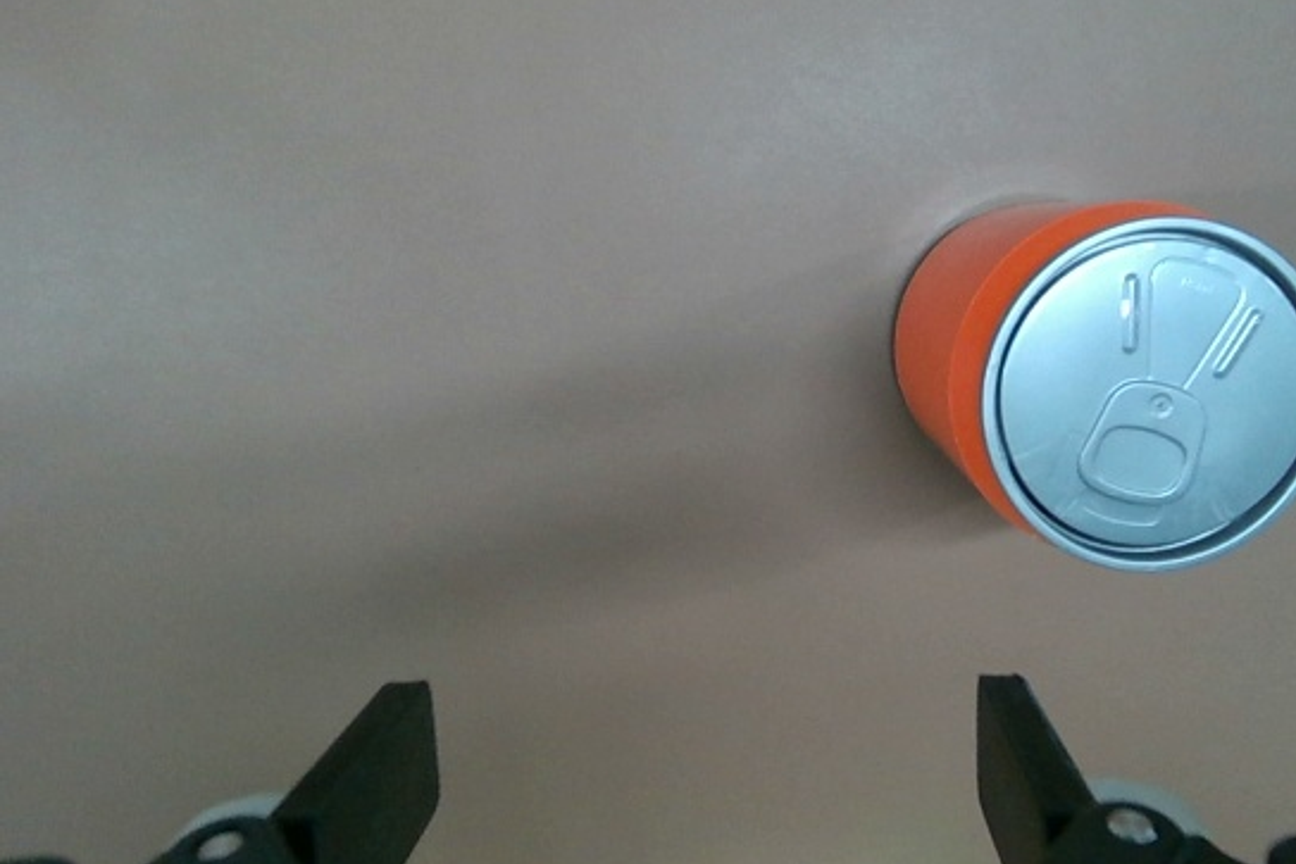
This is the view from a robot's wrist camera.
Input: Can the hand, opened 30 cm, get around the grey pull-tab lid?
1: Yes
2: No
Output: 1
